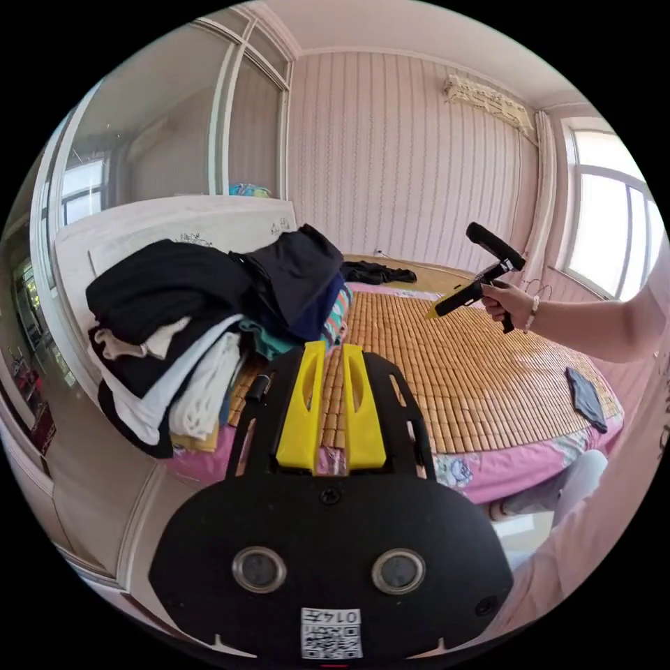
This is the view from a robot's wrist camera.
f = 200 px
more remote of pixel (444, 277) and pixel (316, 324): Pixel (444, 277)
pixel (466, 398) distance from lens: 55 cm
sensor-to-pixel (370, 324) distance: 91 cm
